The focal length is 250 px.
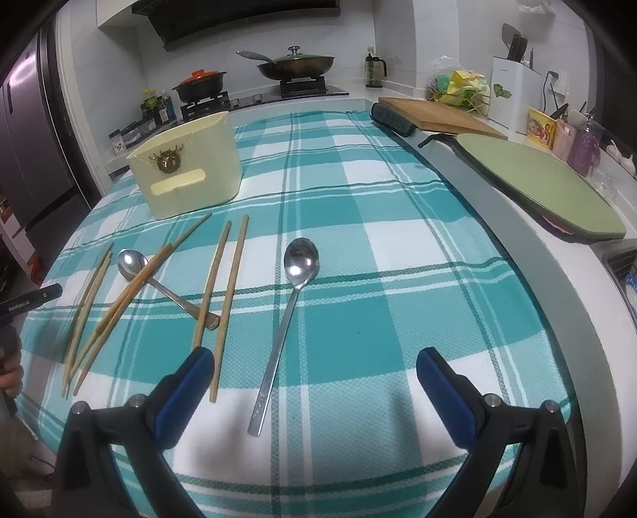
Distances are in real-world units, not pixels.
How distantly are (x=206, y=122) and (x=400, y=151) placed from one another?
14.70 inches

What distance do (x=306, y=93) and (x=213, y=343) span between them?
942 millimetres

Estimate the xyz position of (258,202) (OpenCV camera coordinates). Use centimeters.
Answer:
(-7.9, -10.5, 33.3)

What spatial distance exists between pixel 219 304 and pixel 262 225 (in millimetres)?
118

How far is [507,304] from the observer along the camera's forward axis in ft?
0.596

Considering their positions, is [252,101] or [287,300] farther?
[252,101]

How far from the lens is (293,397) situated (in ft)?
0.520

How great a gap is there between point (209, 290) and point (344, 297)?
0.132 meters

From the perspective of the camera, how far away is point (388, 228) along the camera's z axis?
0.268 metres

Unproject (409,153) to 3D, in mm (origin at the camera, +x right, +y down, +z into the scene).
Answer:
(189, -245, 419)

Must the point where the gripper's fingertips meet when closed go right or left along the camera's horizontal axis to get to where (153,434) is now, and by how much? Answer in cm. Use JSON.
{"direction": "left", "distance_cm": 5.3}

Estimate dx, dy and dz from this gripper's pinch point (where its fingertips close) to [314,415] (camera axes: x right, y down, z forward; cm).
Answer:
(-0.1, 5.9, 1.9)

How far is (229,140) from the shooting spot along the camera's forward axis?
0.321 meters

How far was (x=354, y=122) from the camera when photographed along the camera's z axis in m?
0.588

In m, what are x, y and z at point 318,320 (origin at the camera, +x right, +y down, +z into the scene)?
(0.003, 0.037, 0.200)

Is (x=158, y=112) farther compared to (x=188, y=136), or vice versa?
(x=158, y=112)

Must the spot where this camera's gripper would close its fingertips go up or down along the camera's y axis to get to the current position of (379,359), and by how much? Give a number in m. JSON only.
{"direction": "down", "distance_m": 0.026}

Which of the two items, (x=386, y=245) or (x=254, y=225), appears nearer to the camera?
(x=386, y=245)

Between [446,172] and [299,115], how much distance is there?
1.813 feet

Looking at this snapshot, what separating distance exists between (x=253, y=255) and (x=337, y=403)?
17.4 centimetres

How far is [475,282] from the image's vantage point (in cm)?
20.4

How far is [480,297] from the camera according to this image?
0.193m

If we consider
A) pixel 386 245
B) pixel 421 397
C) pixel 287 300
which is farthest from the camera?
pixel 386 245

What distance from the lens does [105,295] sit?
0.244 m

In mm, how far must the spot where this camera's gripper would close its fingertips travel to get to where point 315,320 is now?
71

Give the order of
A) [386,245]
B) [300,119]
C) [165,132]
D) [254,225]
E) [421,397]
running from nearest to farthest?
[421,397] < [386,245] < [254,225] < [165,132] < [300,119]

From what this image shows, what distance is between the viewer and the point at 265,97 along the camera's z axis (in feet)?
2.642
